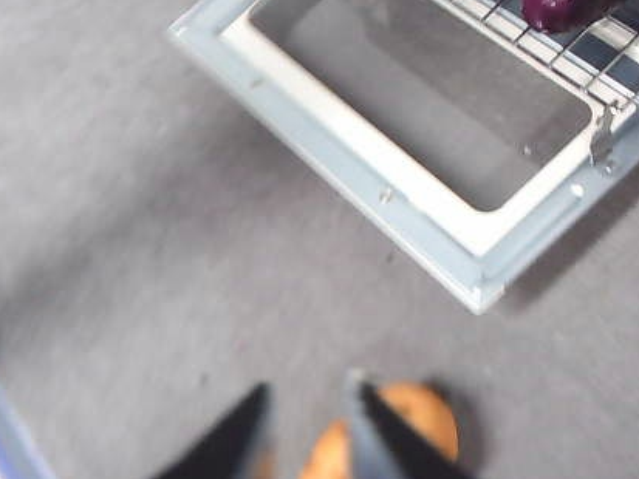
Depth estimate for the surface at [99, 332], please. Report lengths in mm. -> Depth: 465 mm.
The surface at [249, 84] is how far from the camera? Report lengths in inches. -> About 17.8 in from the camera.
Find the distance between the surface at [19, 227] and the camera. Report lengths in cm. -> Depth: 51.2 cm.
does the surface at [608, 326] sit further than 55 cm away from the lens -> no
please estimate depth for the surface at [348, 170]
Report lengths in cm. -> The depth is 41.3 cm.
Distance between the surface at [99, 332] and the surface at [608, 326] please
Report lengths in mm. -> That's roughly 317 mm.
